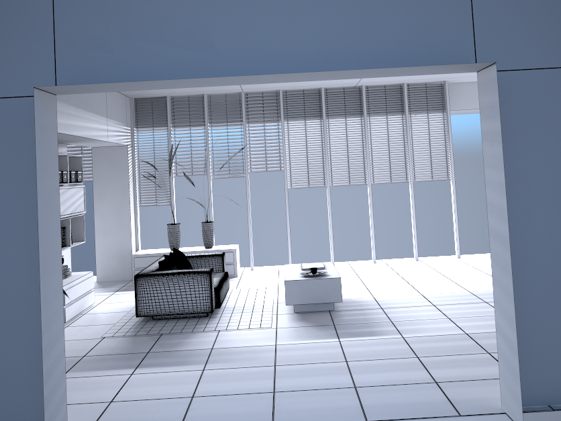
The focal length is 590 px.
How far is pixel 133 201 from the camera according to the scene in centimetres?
1010

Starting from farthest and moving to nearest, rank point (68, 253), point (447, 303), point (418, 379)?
point (68, 253) > point (447, 303) > point (418, 379)

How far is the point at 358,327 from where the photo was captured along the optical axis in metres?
6.23

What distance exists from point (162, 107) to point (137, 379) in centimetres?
611

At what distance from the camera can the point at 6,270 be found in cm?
400

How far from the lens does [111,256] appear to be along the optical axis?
9.96m

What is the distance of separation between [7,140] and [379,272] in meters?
6.46

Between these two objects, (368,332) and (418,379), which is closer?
(418,379)

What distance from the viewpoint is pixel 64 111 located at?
6.99 metres

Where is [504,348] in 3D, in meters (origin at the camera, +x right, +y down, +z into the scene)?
(1.43, 0.87, 3.88)

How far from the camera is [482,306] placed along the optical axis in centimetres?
678

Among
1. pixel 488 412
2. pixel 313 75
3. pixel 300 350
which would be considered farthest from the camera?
pixel 300 350

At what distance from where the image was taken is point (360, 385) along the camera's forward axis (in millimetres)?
4612

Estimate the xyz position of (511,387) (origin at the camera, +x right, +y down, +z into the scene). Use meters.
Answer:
(1.44, 1.09, 3.81)

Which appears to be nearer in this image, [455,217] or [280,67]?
[280,67]

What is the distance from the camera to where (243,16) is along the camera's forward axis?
3.88 m

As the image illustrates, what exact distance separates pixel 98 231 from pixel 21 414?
6106mm

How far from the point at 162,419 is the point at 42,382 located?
823 millimetres

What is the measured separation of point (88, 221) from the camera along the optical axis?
20052mm

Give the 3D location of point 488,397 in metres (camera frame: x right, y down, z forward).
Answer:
(1.43, 1.27, 4.22)

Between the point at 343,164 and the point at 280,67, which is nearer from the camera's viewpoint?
the point at 280,67

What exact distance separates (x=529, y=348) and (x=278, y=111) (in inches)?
272

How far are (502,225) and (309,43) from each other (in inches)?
67.2
